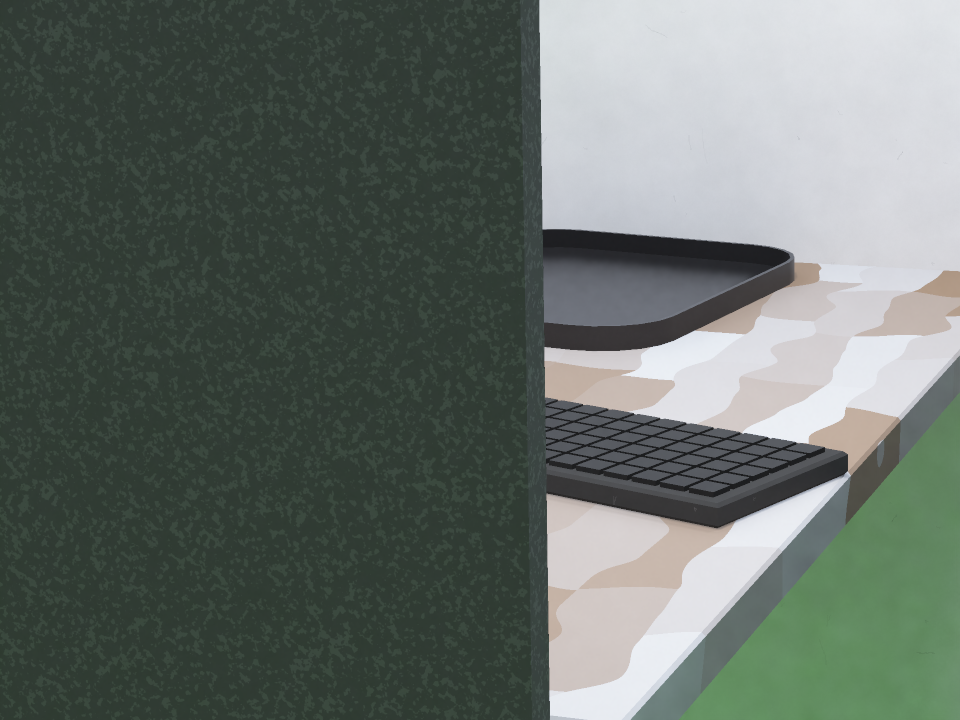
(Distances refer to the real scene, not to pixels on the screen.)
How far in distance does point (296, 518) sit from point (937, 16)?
1.124 m

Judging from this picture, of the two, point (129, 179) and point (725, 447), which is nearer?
point (129, 179)

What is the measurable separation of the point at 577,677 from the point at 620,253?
3.144 ft

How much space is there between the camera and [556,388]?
177.6 cm

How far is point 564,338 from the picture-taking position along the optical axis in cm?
188.0

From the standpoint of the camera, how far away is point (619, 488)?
59.35 inches

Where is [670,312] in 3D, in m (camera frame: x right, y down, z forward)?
(0.136, -0.034, 1.972)

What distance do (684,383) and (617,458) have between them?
244mm

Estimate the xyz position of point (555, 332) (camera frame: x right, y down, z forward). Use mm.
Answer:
(51, -19, 1882)

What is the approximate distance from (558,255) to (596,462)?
0.654 meters

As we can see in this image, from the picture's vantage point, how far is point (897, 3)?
207.6cm

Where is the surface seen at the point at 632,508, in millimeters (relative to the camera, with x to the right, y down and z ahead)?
(83, 81, 1504)

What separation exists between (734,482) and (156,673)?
0.473 meters

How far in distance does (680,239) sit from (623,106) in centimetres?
11.4

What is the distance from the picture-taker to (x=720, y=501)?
1473 millimetres

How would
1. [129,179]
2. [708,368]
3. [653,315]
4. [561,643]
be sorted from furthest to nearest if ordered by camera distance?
1. [653,315]
2. [708,368]
3. [561,643]
4. [129,179]

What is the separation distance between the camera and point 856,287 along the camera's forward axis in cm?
205.6

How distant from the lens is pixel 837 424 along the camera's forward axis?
1.675 metres

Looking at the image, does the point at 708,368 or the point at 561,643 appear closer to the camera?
the point at 561,643

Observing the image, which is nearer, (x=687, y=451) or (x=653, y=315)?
(x=687, y=451)

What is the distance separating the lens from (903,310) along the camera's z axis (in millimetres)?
1977

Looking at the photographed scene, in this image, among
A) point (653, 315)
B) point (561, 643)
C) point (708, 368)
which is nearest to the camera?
point (561, 643)

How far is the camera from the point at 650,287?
6.746 ft
